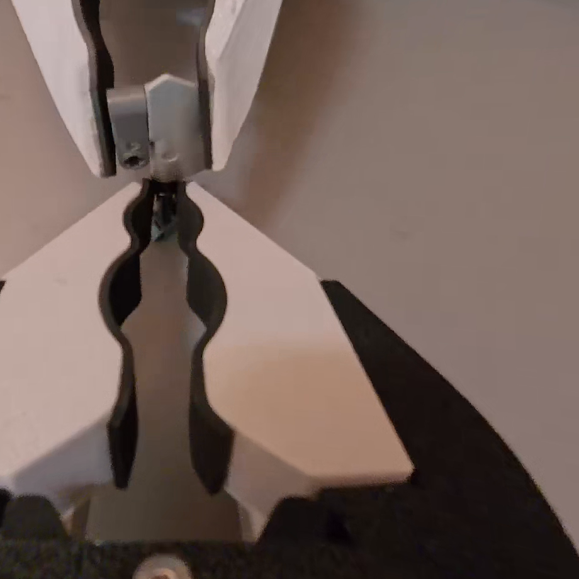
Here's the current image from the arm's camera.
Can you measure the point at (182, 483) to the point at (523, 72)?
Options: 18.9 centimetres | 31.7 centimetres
18.9 centimetres
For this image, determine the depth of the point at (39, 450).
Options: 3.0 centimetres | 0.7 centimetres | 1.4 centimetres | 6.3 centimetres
6.3 centimetres
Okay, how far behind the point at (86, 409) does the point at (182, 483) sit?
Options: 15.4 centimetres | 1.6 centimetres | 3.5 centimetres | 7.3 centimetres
7.3 centimetres
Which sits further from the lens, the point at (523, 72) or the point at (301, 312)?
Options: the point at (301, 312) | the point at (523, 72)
the point at (523, 72)
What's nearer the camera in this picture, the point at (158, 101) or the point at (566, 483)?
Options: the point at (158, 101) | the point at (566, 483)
the point at (158, 101)
